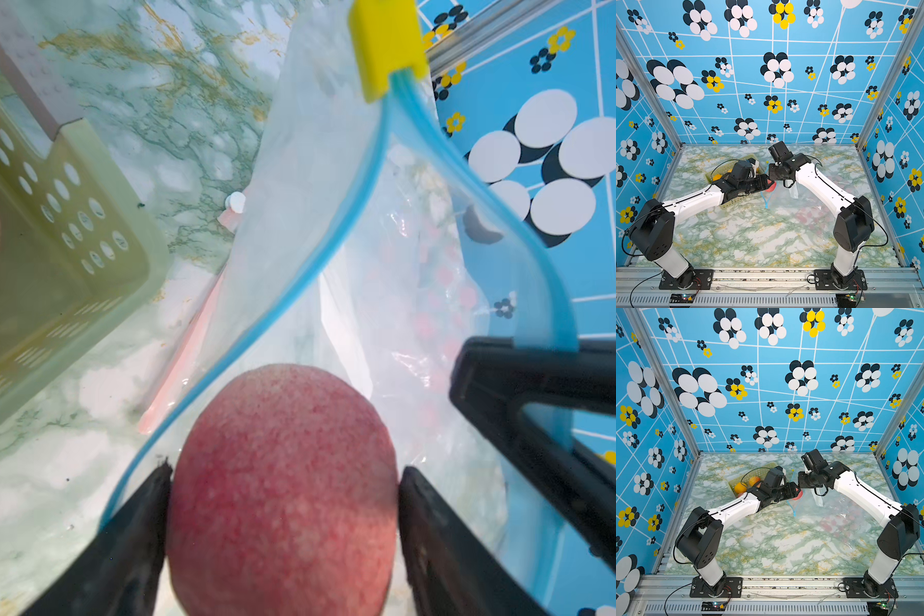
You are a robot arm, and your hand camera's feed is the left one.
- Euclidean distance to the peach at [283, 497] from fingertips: 0.027 m
